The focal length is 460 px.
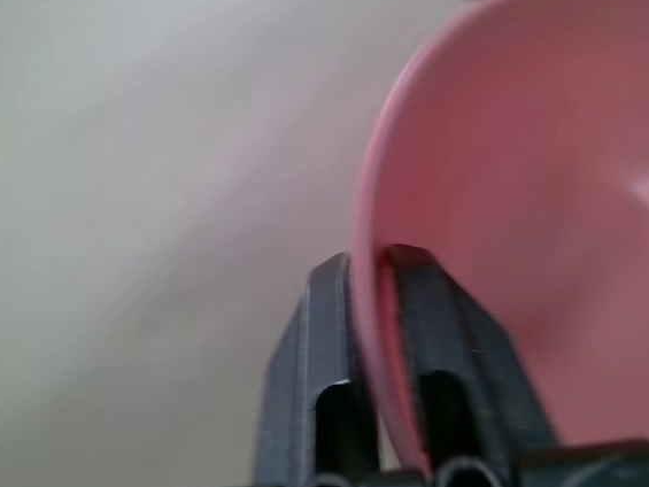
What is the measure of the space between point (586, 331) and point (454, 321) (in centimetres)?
6.8

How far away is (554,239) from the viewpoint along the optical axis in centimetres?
11.9

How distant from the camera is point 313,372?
6.2 centimetres

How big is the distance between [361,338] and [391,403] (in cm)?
1.0

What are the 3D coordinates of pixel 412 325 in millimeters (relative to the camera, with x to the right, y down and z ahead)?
(13, 12, 64)

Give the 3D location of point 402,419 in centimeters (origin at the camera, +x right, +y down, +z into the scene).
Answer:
(1.2, 2.6, 6.7)

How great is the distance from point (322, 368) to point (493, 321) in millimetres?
25

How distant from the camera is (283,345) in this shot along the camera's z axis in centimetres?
7.3

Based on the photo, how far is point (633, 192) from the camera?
4.66 inches

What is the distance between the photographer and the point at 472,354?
6.0 centimetres

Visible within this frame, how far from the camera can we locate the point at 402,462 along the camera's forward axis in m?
0.066

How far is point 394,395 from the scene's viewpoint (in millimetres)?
67

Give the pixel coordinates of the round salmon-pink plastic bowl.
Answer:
[556, 201]

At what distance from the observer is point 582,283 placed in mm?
118
